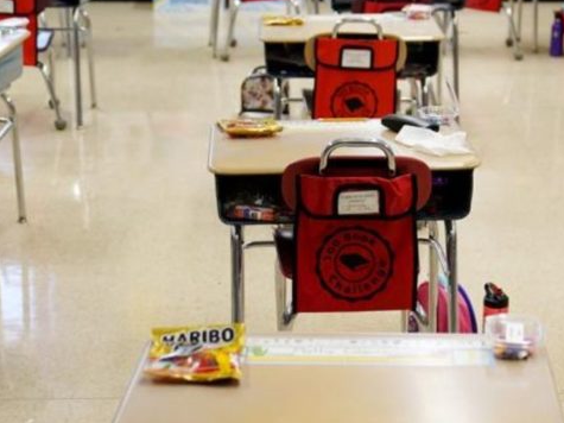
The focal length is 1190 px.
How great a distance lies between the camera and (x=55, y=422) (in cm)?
342

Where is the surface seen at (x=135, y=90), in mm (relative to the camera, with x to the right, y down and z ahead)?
(-896, -740, 7363)

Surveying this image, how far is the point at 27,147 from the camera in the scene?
20.3 ft

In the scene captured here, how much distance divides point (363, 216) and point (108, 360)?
1158 millimetres

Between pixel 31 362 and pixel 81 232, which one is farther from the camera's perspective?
pixel 81 232

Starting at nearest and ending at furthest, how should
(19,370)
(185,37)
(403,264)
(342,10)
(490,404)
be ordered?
(490,404)
(403,264)
(19,370)
(342,10)
(185,37)

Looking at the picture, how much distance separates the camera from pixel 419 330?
141 inches

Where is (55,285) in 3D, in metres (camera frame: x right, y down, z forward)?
(-0.84, 0.27, 4.43)

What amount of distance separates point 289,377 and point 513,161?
13.2 ft

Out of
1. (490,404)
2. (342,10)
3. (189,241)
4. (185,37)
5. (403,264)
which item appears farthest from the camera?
(185,37)

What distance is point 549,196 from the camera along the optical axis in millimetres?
5339

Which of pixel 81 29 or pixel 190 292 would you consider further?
pixel 81 29

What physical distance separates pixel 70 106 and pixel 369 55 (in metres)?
2.74

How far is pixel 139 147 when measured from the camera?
6.18 m

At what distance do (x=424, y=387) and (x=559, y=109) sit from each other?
515 centimetres

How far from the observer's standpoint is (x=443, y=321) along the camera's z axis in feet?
11.6

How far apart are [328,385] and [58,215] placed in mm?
3349

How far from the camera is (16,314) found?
13.7 feet

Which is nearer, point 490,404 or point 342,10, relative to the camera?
point 490,404

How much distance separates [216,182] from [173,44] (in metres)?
5.47

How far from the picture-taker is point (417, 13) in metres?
5.51

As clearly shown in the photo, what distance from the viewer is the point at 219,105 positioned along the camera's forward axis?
276 inches

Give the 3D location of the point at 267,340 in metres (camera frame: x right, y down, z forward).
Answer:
(-0.03, 0.24, 2.20)
